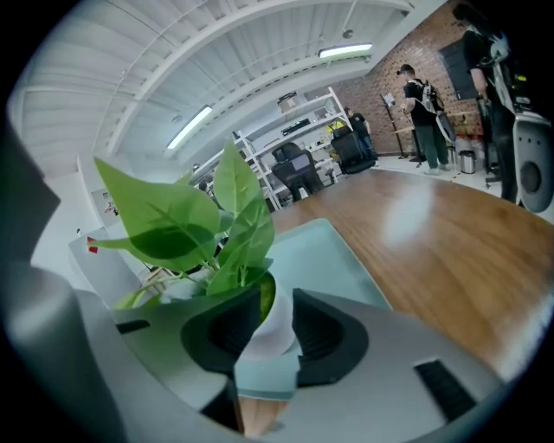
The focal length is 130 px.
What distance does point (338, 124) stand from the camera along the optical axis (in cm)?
235.1

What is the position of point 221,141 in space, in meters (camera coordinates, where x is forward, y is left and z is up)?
(3.128, 1.541, 2.175)

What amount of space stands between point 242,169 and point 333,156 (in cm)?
286.1

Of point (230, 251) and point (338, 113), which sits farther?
point (338, 113)

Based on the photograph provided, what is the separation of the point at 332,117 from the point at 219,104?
7.642ft

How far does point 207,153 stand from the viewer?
3284 millimetres

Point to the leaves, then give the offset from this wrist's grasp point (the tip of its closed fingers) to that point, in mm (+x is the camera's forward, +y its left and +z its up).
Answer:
(186, 224), offset (-16, 64, 50)

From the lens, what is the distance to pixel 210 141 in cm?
281.1

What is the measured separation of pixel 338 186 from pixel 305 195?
35.19 inches

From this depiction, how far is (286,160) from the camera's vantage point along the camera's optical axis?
1266mm

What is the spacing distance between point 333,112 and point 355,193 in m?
2.78

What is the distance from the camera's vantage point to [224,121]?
2549 millimetres

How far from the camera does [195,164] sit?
261.6 cm

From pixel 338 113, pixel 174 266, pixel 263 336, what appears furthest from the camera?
pixel 338 113

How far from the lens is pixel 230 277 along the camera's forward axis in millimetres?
104

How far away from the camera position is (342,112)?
6.153 ft

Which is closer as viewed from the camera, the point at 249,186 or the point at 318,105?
the point at 249,186

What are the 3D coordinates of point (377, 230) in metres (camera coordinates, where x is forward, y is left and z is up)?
(0.219, -0.198, -0.020)
